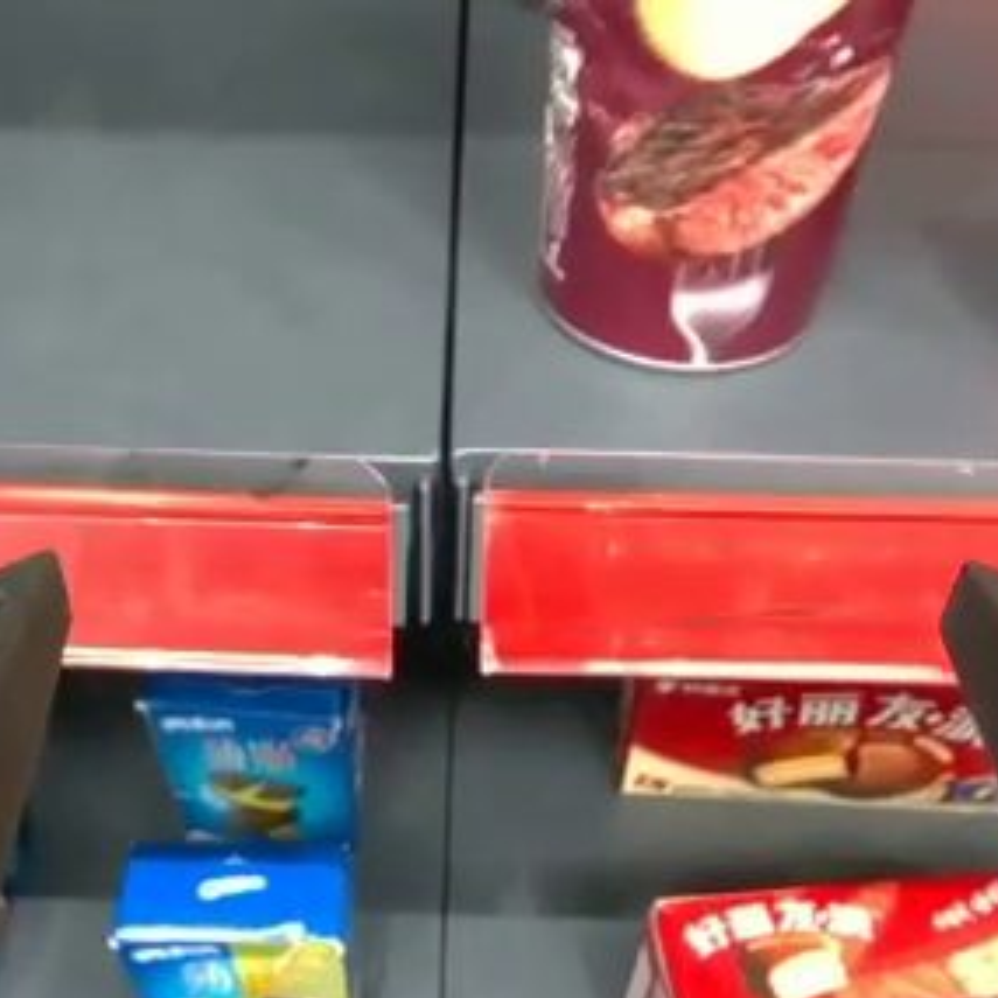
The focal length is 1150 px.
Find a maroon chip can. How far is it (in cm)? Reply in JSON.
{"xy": [712, 92], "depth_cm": 21.3}
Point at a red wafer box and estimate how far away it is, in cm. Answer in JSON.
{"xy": [831, 992], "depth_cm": 47.4}
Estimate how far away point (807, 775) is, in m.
0.639
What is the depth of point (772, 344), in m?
0.257
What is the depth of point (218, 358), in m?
0.266
